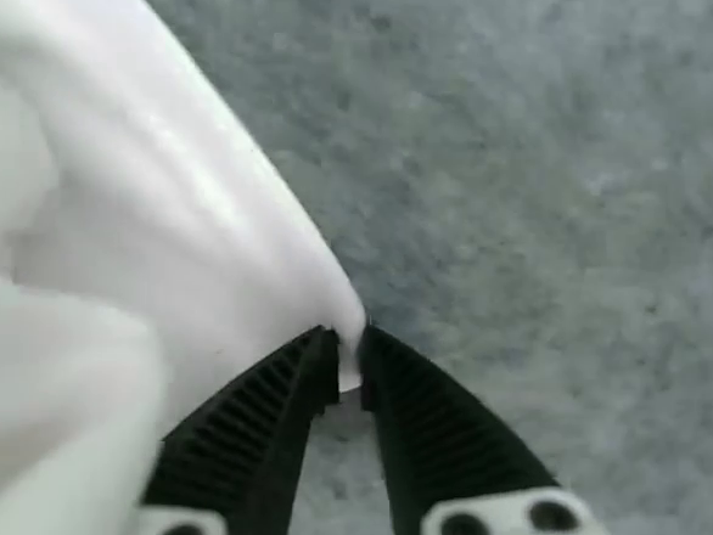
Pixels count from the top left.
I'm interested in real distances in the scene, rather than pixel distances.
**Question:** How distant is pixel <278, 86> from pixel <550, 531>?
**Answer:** 0.083 meters

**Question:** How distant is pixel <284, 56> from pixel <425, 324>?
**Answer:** 0.062 meters

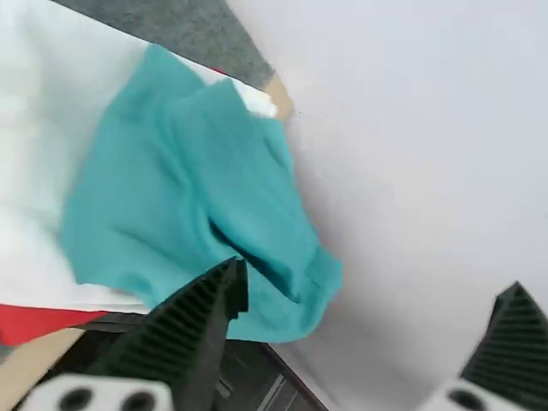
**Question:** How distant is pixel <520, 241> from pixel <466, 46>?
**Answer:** 0.170 meters

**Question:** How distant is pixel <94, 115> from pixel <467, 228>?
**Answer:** 0.322 meters

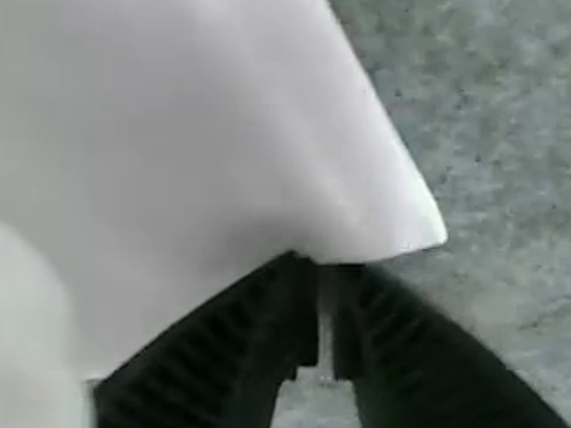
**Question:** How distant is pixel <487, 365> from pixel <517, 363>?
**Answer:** 0.035 meters

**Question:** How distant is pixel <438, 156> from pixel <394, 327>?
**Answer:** 0.025 meters

